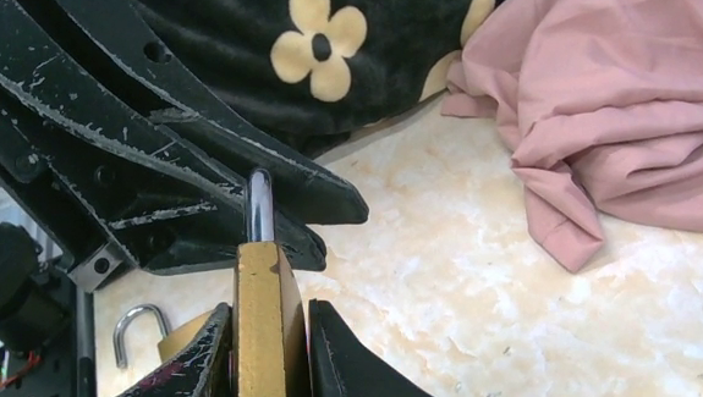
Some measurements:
The range from the camera to the spot at pixel x=17, y=60 is 14 centimeters.
Checking the spot at pixel x=419, y=381 against the spot at pixel x=160, y=321, the one with less depth is the spot at pixel x=419, y=381.
The camera depth at the spot at pixel x=88, y=116 is 14 centimeters.
The spot at pixel x=281, y=360 is at a depth of 9 centimeters.
The estimated depth of the spot at pixel x=600, y=158 from the camera is 45 centimeters.
The Euclidean distance from the spot at pixel x=419, y=381 to the spot at pixel x=281, y=360 measures 34 centimeters.
The camera depth at the spot at pixel x=66, y=395 is 44 centimeters.
